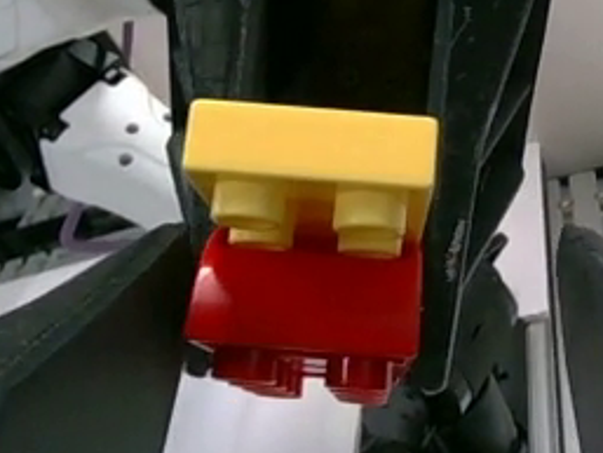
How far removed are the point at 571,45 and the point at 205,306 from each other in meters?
0.606

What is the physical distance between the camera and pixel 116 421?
0.382 feet

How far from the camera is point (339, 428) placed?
61.6 centimetres

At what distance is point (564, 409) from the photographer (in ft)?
1.812

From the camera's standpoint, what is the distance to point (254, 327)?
126mm

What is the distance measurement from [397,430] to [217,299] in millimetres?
363

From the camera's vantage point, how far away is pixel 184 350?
0.147 metres

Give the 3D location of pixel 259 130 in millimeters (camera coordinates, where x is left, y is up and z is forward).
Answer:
(5, 12, 117)

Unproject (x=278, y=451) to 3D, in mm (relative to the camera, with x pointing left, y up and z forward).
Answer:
(14, -146, 627)

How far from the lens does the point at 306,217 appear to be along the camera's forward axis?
0.407ft

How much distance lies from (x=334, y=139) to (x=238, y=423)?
1.873 ft

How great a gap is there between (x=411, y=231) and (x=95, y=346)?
4.4 centimetres

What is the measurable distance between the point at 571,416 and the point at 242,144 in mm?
477

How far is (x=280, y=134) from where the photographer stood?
4.57 inches

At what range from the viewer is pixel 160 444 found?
5.36 inches

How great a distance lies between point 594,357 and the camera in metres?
0.115

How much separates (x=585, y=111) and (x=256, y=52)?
23.25 inches

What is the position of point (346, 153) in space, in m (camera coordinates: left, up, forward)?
(-0.006, 0.009, 0.115)
